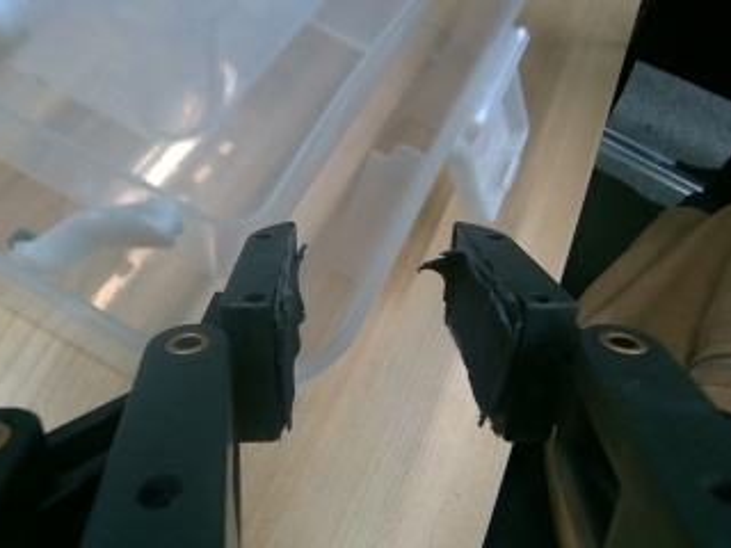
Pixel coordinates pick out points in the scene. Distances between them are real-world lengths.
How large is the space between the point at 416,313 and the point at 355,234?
0.177 ft

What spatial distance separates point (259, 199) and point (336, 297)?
2.69 inches

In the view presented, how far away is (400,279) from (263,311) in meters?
0.19

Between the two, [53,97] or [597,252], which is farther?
[597,252]

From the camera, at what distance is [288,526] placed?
0.662ft

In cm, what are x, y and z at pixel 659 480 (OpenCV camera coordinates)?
(3.0, 2.1, 5.2)

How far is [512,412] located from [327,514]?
0.15 m

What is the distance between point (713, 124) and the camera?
4.603 feet

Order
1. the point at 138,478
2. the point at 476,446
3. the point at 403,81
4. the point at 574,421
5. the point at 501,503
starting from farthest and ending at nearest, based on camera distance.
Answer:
the point at 403,81, the point at 501,503, the point at 476,446, the point at 574,421, the point at 138,478

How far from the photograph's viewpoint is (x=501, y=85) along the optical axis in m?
0.19

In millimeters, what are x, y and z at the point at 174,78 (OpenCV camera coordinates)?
(-112, -115, 285)

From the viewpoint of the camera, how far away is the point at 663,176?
1.28 metres

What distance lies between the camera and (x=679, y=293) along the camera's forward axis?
32.3cm

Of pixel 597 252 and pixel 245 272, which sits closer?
pixel 245 272

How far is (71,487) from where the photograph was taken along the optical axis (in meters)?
0.06

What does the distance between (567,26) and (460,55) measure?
107mm

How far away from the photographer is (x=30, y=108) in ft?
0.84

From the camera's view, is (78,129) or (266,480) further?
(78,129)

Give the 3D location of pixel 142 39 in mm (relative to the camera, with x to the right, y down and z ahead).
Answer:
(-135, -141, 291)

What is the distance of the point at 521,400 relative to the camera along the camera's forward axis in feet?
0.28

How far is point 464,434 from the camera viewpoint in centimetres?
23.6

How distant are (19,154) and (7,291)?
7.8 centimetres

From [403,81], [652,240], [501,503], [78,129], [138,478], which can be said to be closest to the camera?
[138,478]
